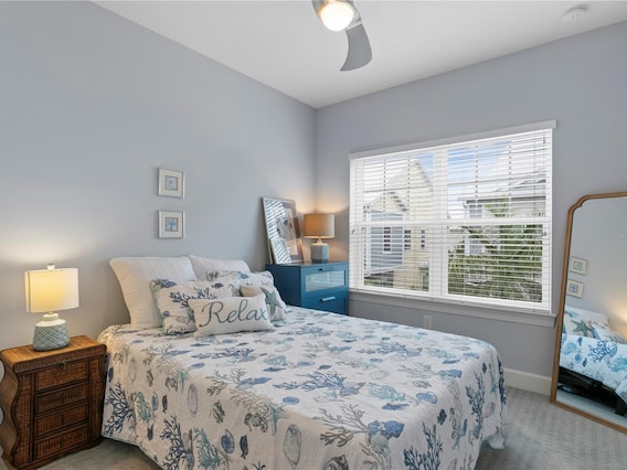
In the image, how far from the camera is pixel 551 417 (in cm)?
251

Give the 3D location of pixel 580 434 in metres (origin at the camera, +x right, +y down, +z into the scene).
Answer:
(1.64, 1.23, 2.29)

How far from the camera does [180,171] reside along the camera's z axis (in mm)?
2893

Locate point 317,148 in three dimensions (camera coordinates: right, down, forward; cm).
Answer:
(4, -103, 432)

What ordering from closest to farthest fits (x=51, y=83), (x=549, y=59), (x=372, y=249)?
1. (x=51, y=83)
2. (x=549, y=59)
3. (x=372, y=249)

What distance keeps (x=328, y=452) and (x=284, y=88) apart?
11.4 feet

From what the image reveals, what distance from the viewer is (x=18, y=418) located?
1726 millimetres

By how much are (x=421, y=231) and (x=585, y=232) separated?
128 cm

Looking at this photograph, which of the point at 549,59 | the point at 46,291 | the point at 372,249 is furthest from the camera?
the point at 372,249

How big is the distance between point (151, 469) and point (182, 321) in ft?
2.50

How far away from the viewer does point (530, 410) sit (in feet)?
8.54

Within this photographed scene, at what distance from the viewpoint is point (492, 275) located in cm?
320

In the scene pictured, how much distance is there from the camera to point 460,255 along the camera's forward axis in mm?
3374

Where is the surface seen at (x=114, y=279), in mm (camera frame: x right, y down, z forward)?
(-1391, 312, 2485)

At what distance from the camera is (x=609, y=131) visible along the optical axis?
268 centimetres

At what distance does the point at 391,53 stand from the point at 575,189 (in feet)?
5.85

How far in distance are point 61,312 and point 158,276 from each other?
0.62 m

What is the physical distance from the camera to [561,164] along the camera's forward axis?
2.87 m

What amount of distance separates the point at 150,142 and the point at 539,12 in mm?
2889

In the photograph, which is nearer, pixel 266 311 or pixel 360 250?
pixel 266 311

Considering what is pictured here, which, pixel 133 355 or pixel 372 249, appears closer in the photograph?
pixel 133 355

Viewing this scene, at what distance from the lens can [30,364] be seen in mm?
1750

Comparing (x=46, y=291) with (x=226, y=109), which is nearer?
(x=46, y=291)
